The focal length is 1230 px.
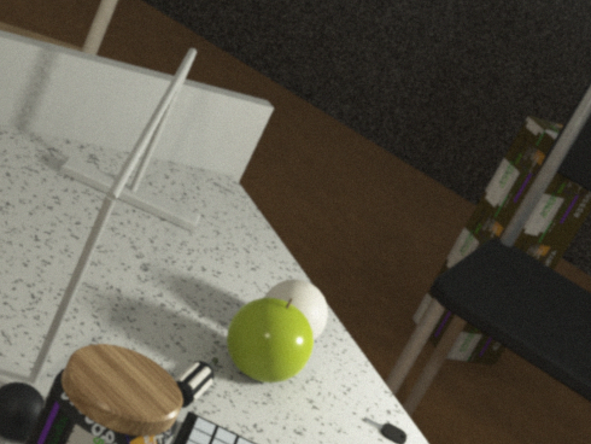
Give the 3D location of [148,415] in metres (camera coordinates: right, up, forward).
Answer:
(-0.090, -0.119, 0.751)

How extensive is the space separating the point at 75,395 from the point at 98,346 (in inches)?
2.06

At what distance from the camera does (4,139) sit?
4.446 feet

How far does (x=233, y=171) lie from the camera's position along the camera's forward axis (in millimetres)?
1558

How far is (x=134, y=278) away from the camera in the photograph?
3.968 ft

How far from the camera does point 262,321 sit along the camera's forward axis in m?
1.106

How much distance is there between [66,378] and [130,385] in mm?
41

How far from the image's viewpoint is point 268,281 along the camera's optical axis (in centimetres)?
133.5

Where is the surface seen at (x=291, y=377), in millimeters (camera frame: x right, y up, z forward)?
(-4, -142, 1127)

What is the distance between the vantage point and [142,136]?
1.020m

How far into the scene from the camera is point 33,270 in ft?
3.726

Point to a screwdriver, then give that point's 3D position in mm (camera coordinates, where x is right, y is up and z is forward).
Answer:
(195, 380), at (-85, -135, 1045)

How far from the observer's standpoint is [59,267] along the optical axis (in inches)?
45.80

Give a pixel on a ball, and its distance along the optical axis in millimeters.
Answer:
(15, 410), 884 millimeters
